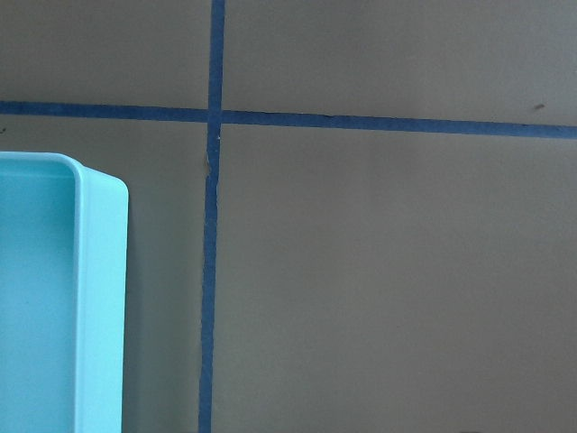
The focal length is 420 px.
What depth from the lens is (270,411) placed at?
337mm

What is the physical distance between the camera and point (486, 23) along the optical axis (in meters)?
0.332

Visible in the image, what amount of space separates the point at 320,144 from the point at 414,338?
0.572 feet

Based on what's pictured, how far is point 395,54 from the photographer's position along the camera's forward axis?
0.329 m

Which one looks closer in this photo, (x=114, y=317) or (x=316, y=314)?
(x=114, y=317)

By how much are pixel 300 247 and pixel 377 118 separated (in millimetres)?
119

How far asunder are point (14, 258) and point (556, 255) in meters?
0.431

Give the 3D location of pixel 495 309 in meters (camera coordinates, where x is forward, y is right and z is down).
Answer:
(0.341, 0.168, 0.078)

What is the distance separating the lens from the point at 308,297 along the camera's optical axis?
1.097 ft

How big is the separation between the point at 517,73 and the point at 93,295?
0.352m

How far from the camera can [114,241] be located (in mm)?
292

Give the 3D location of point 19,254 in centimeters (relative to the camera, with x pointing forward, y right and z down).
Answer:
(32.0, -20.8, 3.0)

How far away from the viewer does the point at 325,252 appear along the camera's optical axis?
1.094ft

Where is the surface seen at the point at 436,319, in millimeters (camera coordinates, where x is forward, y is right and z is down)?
(339, 120, 85)

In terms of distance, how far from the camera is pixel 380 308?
0.337m

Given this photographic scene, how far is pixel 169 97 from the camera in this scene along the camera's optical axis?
324 mm

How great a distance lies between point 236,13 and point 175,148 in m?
0.115

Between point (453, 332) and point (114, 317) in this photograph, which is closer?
point (114, 317)

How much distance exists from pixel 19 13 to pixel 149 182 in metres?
0.161

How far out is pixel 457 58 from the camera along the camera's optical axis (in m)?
0.332
